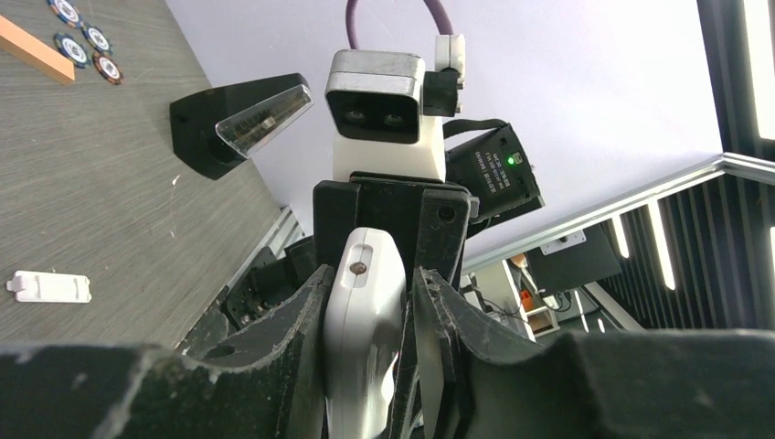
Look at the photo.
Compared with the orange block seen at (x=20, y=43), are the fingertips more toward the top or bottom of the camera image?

The fingertips are closer to the bottom edge than the orange block seen at (x=20, y=43).

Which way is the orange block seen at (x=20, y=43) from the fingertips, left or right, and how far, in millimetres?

Something like 333 mm to the left.

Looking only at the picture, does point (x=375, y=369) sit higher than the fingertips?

No.

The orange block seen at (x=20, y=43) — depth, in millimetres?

Roughly 361 mm.

